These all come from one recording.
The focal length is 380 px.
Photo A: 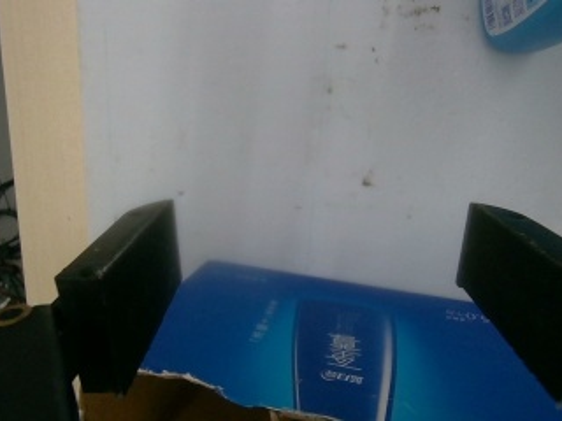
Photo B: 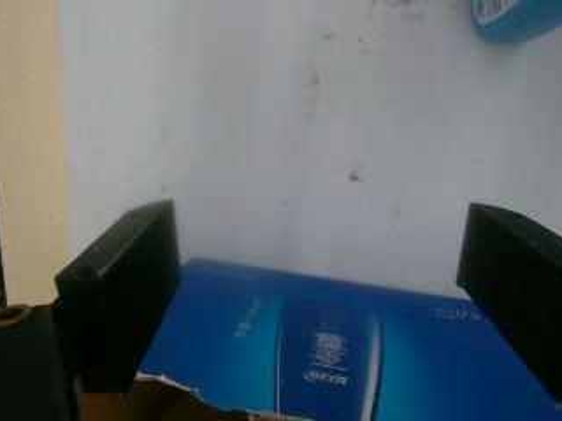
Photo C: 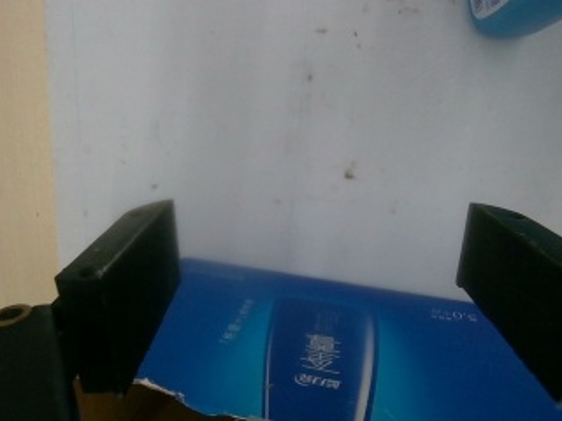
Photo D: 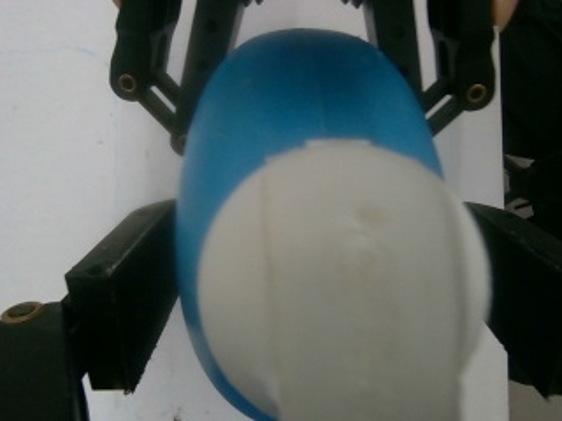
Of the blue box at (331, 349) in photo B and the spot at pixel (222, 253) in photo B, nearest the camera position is the blue box at (331, 349) in photo B.
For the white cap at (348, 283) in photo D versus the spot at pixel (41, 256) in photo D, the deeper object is the spot at pixel (41, 256) in photo D.
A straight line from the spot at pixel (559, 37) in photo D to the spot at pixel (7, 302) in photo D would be 22.2 in long.
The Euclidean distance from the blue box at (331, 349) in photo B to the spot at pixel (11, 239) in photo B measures 13.5 in.
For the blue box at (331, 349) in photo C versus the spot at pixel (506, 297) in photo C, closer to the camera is the spot at pixel (506, 297) in photo C.
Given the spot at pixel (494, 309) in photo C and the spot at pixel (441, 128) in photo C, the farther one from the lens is the spot at pixel (441, 128) in photo C.
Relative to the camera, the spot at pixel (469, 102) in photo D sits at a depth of 4.2 in.
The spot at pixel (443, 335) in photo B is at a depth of 9.3 in.
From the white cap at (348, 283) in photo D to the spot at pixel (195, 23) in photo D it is 3.0 in.
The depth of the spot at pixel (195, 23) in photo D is 3.9 in.
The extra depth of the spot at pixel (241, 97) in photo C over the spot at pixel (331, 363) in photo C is 3.5 in.
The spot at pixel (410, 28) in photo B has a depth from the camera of 10.3 in.
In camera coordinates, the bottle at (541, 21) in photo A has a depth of 7.6 in.
